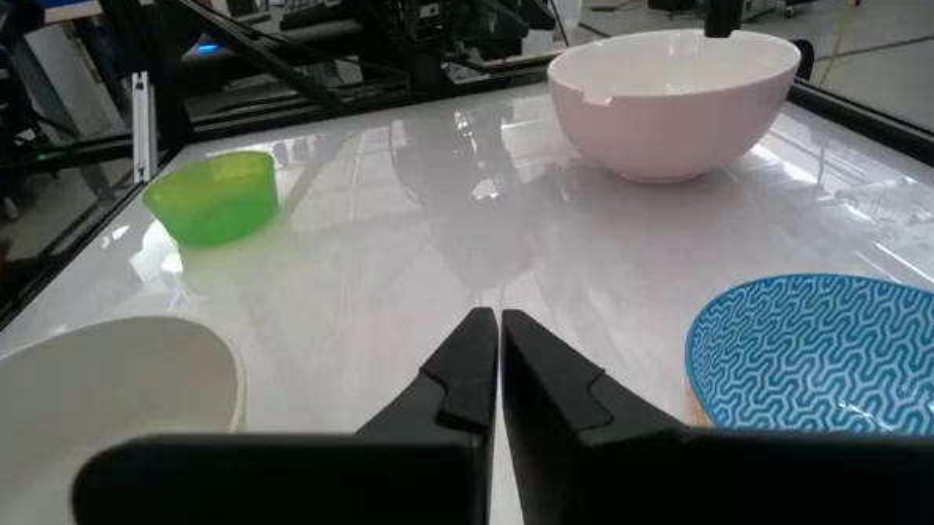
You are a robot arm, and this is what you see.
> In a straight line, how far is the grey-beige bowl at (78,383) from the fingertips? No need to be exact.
0.26 m.
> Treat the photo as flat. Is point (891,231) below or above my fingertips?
Above.
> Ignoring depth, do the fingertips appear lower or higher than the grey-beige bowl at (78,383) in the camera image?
Higher.
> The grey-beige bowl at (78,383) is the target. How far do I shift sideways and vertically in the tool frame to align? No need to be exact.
Left by 0.20 m, down by 0.11 m.
